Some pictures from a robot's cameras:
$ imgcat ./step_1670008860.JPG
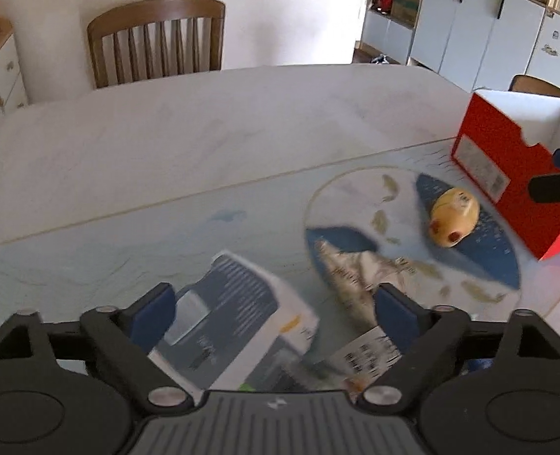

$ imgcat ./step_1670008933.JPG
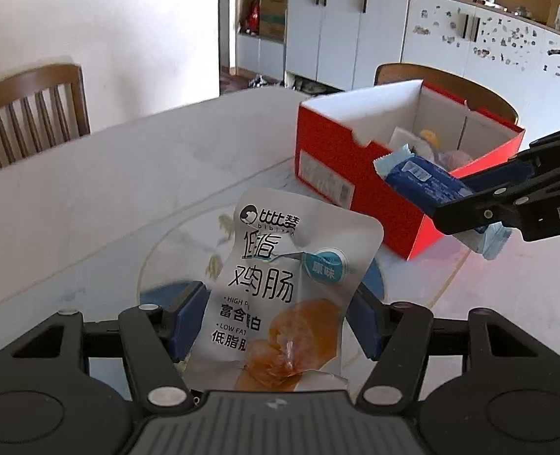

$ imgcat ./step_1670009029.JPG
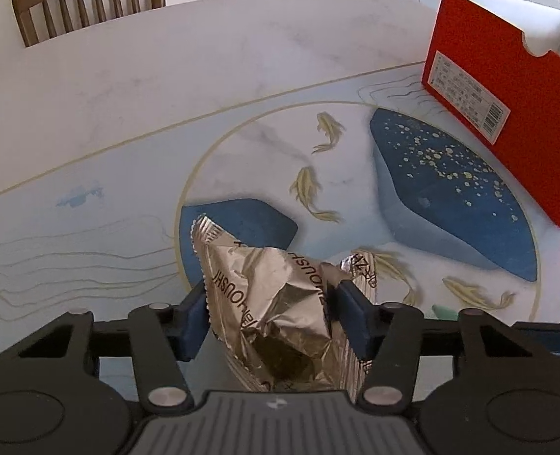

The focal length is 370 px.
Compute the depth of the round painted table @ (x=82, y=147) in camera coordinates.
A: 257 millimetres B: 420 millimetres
A
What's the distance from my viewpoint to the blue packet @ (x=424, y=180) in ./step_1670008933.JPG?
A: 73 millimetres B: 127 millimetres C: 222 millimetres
C
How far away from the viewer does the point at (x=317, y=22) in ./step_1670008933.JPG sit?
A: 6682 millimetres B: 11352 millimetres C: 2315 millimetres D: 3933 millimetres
C
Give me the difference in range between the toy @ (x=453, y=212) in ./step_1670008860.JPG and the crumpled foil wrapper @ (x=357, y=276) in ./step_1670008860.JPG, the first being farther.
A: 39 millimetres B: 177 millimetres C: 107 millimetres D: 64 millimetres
D
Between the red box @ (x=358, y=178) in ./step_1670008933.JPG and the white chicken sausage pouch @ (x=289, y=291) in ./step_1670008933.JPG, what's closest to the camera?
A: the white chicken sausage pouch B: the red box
A
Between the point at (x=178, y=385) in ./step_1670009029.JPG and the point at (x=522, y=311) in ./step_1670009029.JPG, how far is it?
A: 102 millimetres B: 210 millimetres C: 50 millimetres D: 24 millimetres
B
